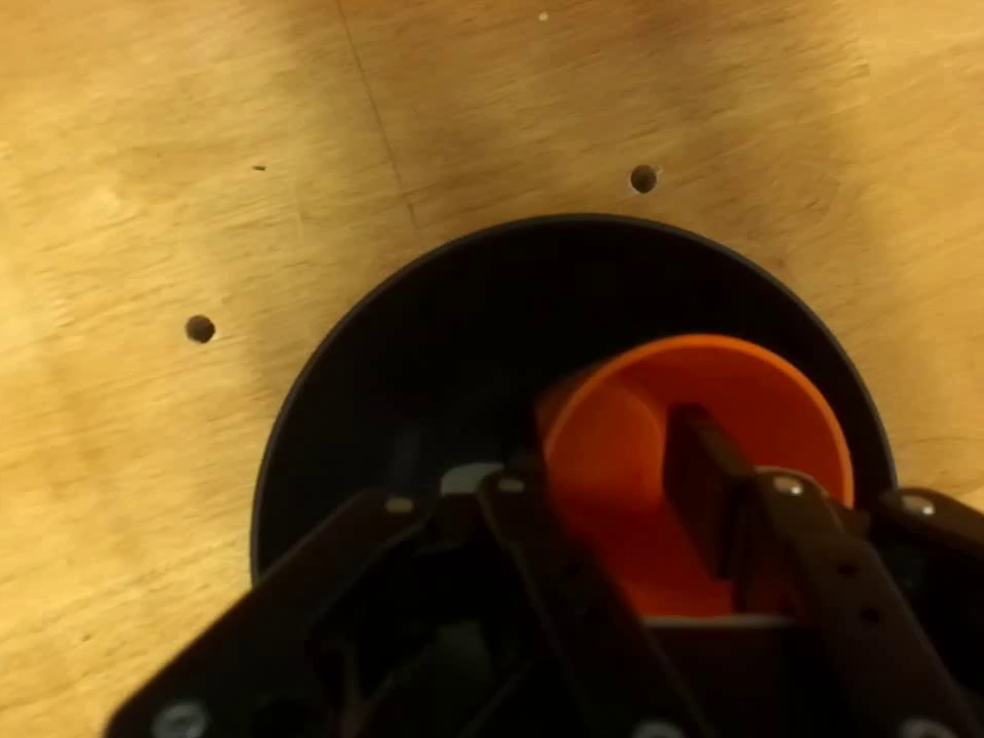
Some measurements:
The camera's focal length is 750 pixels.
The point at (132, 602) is 0 mm above the table.
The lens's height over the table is 261 mm.
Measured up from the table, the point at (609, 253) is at 56 mm.
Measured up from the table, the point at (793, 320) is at 66 mm.
